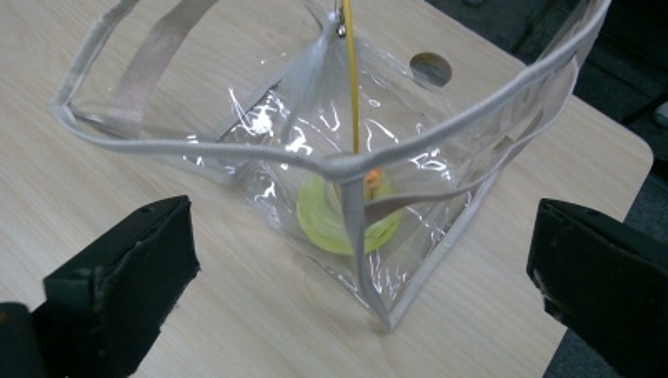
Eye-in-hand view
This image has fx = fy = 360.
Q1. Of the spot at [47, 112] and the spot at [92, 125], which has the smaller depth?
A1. The spot at [92, 125] sits closer.

